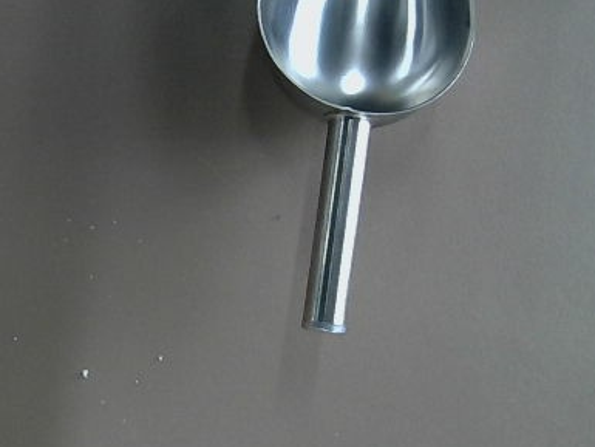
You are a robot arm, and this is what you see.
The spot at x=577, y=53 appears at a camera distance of 0.38 meters.
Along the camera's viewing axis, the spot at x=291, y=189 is 0.35 meters out.
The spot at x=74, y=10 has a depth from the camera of 0.34 meters.
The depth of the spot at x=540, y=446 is 0.37 meters.
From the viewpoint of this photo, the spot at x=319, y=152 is 0.36 meters away.
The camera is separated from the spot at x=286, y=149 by 0.36 meters.
